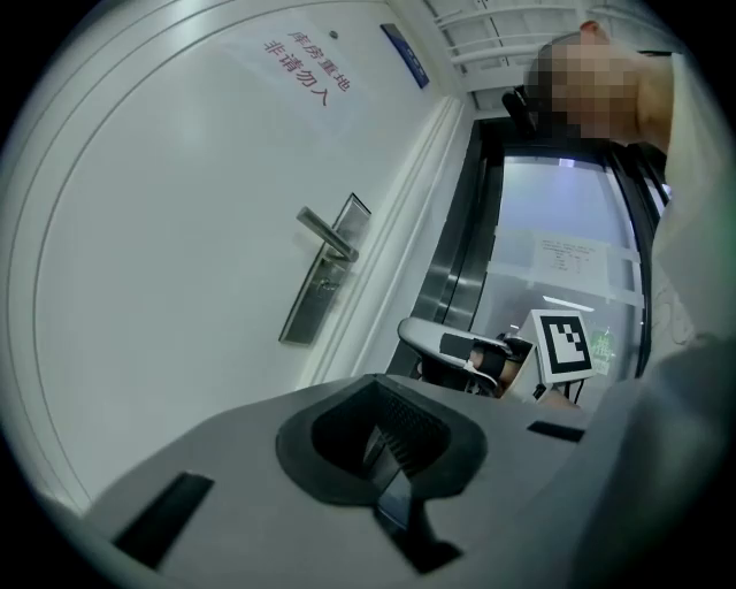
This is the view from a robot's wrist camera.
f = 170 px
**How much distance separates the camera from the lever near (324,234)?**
The lever near (324,234) sits about 25.5cm away.

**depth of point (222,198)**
18.4cm, roughly.

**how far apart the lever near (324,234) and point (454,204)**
The distance is about 67.6cm.

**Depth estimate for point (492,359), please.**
I'd estimate 12.6cm.

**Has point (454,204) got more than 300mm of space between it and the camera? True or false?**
True

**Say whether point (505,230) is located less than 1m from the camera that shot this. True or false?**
True

